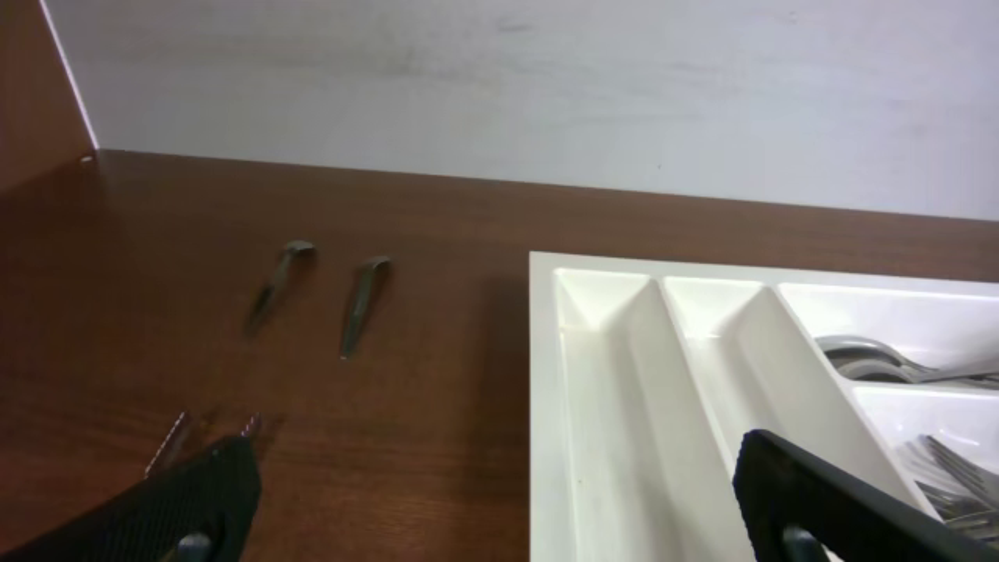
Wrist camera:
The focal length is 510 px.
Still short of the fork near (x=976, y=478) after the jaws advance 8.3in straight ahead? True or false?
False
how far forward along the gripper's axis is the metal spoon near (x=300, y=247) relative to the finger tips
Roughly 13.9in
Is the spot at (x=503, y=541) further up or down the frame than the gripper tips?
Down
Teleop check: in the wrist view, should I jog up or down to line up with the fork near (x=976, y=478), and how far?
6.0in down
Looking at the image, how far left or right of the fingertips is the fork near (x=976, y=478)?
10.6in right
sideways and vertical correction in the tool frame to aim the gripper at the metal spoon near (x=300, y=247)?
7.1in left, then 3.9in down
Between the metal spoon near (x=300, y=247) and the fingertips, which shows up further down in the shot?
The fingertips
